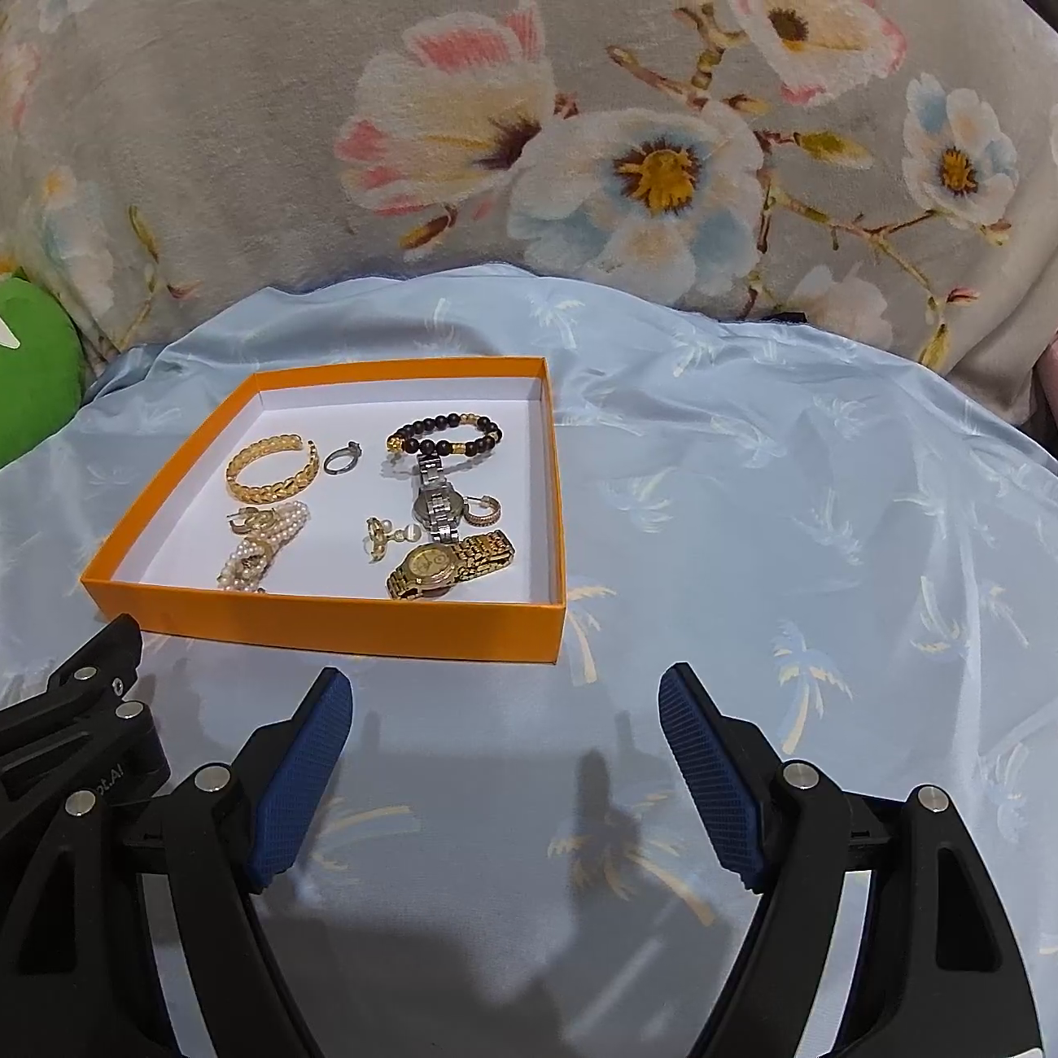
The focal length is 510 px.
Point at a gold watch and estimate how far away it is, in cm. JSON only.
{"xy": [432, 567], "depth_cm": 19.8}
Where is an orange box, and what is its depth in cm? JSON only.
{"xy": [324, 601], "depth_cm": 15.8}
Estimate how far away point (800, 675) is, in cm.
16.4
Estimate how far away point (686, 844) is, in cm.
12.1
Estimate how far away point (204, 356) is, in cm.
37.5
